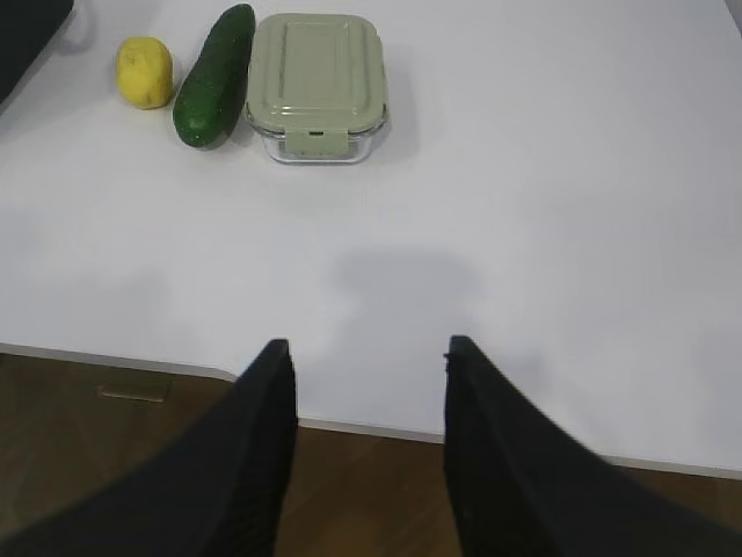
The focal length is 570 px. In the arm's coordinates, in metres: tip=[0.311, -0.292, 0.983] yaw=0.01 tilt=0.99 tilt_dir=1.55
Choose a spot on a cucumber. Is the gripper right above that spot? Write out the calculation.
Cucumber: at (210, 101)
Spot straight below the gripper: (346, 522)
Offset right in the image ≈ -0.105 m
Offset up in the image ≈ 0.292 m
Image right, in the arm's axes = (cos(yaw), sin(yaw)) = (cos(0.01), sin(0.01)) = (1.000, 0.010)
Image up, in the arm's axes = (-sin(yaw), cos(yaw)) = (-0.010, 1.000)
Move = offset right × image right + offset up × image up = -0.105 × (1.000, 0.010) + 0.292 × (-0.010, 1.000) = (-0.108, 0.291) m
Goal = tip + move = (0.311, -0.292) + (-0.108, 0.291) = (0.203, -0.001) m
Distance to move = √((-0.108)² + 0.291²) = 0.310 m
Lined up (within 0.02 m)? 0.310 ≥ 0.02, so no
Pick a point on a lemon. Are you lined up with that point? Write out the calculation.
Lemon: at (143, 58)
Spot straight below the gripper: (346, 522)
Offset right in the image ≈ -0.164 m
Offset up in the image ≈ 0.340 m
Image right, in the arm's axes = (cos(yaw), sin(yaw)) = (cos(0.01), sin(0.01)) = (1.000, 0.010)
Image up, in the arm's axes = (-sin(yaw), cos(yaw)) = (-0.010, 1.000)
Move = offset right × image right + offset up × image up = -0.164 × (1.000, 0.010) + 0.340 × (-0.010, 1.000) = (-0.167, 0.338) m
Goal = tip + move = (0.311, -0.292) + (-0.167, 0.338) = (0.144, 0.046) m
Distance to move = √((-0.167)² + 0.338²) = 0.377 m
Lined up (within 0.02 m)? 0.377 ≥ 0.02, so no
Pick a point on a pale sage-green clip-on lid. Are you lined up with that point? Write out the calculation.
Pale sage-green clip-on lid: at (315, 81)
Spot straight below the gripper: (346, 522)
Offset right in the image ≈ -0.024 m
Offset up in the image ≈ 0.293 m
Image right, in the arm's axes = (cos(yaw), sin(yaw)) = (cos(0.01), sin(0.01)) = (1.000, 0.010)
Image up, in the arm's axes = (-sin(yaw), cos(yaw)) = (-0.010, 1.000)
Move = offset right × image right + offset up × image up = -0.024 × (1.000, 0.010) + 0.293 × (-0.010, 1.000) = (-0.027, 0.293) m
Goal = tip + move = (0.311, -0.292) + (-0.027, 0.293) = (0.284, 0.001) m
Distance to move = √((-0.027)² + 0.293²) = 0.294 m
Lined up (within 0.02 m)? 0.294 ≥ 0.02, so no
